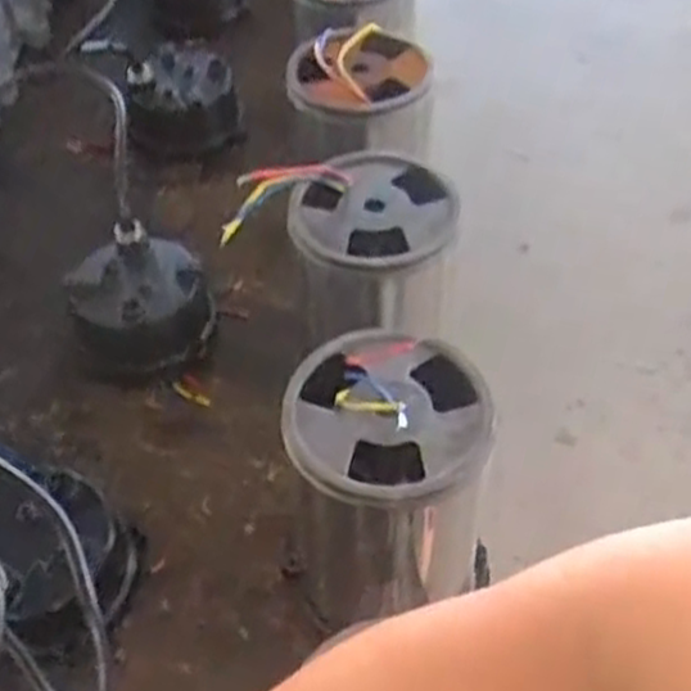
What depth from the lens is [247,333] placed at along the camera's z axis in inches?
34.37

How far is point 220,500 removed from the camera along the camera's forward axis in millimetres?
739

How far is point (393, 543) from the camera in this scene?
2.146ft

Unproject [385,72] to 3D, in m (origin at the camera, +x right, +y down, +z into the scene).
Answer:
(0.033, -0.227, 0.792)

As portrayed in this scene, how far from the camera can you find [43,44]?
1.184m

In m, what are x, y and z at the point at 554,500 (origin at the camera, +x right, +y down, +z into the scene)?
(0.361, 0.268, 1.674)

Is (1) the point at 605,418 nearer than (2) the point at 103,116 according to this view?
No

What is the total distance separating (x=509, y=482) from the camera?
1.680m

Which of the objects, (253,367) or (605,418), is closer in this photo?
(253,367)

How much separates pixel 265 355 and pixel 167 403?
0.122 metres

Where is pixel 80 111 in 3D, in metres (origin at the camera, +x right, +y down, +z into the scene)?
(-0.289, -0.255, 1.023)

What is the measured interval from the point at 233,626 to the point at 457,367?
0.833 ft

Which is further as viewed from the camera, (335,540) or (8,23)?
(8,23)

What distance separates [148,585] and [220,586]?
5.1cm

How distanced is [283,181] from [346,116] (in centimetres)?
12.5

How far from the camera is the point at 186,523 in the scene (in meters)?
0.736

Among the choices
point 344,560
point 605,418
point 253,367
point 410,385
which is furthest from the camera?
point 605,418

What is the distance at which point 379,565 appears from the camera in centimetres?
65.7

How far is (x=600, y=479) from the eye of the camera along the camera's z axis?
1682 mm

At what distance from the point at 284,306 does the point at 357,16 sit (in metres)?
0.282

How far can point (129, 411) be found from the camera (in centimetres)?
78.3

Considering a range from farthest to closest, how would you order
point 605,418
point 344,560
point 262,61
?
1. point 605,418
2. point 262,61
3. point 344,560

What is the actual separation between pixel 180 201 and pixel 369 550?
0.504 m
